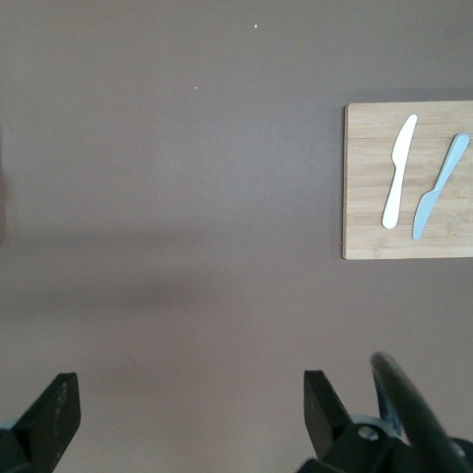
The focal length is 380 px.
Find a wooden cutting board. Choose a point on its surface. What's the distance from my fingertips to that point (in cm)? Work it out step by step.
Where the fingertips would meet: at (191, 376), depth ≈ 16.4 cm
Wooden cutting board: at (468, 226), depth ≈ 59.2 cm
Ahead = object depth − fingertip depth = 59.2 − 16.4 = 42.8 cm
Right of the fingertips ≈ 40.6 cm
Down from the fingertips ≈ -7.8 cm
Straight-line distance = √(ahead² + right² + down²) = √(42.8² + 40.6² + (-7.8)²) = 59.5 cm
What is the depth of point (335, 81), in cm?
57.7
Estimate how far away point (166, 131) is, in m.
0.588
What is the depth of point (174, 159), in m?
0.593
